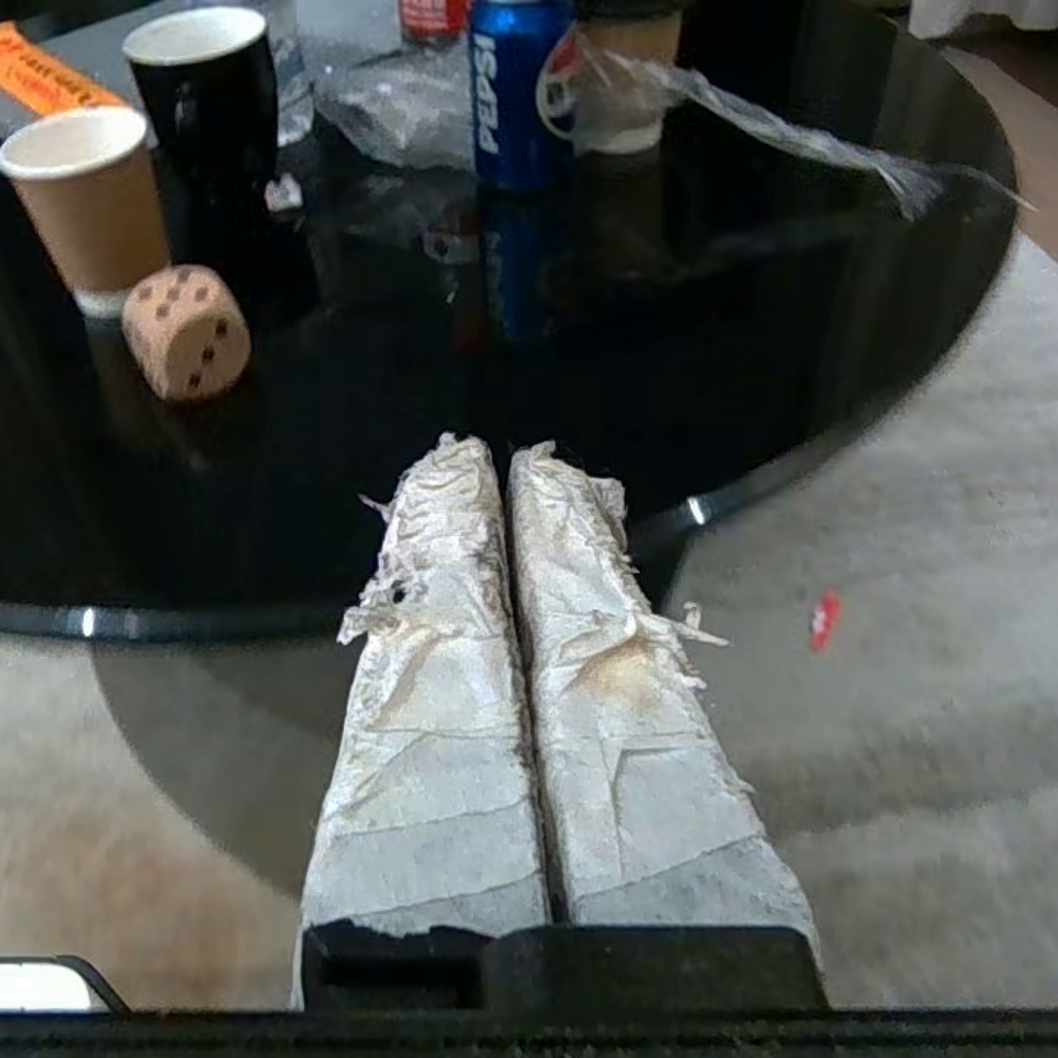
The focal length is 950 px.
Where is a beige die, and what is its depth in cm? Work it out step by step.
Location: (187, 331)
Opposite edges: (158, 272), (216, 396)
Apparent size = sqrt((216 - 158)^2 + (396 - 272)^2) = 137 px
Physical size: about 6.7 cm
Depth = focal length * physical size / apparent size = 950 * 6.7 / 137 = 46.5 cm
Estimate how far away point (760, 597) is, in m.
0.872
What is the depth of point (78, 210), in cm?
49.6
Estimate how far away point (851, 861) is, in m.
0.695
